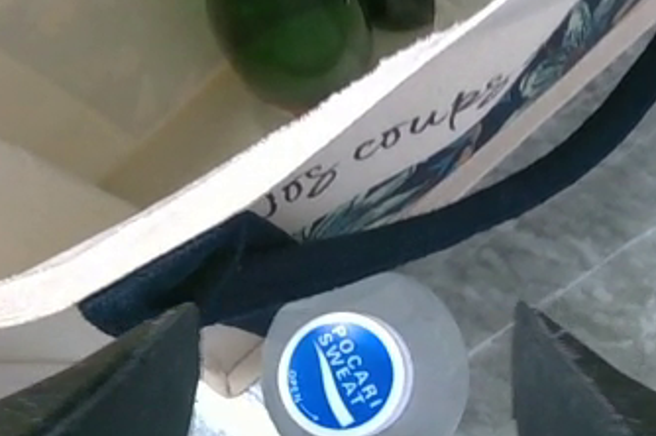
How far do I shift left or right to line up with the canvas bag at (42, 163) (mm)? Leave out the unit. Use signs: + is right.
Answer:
-106
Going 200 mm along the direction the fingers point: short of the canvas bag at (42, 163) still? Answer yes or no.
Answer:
no
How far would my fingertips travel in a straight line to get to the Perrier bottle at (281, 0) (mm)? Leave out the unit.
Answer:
181
